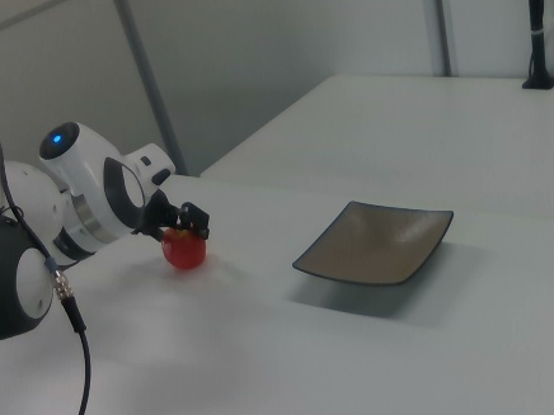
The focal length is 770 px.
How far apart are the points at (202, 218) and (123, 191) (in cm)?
25.0
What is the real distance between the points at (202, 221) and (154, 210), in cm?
9.7
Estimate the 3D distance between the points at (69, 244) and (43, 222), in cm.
23.7
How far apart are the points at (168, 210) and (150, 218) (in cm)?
3.7
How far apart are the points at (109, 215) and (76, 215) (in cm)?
4.6
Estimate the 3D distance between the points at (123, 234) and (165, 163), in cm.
16.1
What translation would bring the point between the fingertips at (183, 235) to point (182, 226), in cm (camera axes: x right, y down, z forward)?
1.7, -1.5, -7.5
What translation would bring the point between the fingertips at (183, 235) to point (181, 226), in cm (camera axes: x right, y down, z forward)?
1.5, -1.5, -7.6
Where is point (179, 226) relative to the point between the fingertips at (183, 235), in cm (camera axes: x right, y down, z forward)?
1.3, -1.5, -7.7
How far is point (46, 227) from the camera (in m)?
0.874
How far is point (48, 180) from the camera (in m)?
0.896
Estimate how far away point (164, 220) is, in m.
1.320
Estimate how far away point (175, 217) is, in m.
1.313
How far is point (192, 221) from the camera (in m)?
1.315
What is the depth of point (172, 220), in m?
1.319
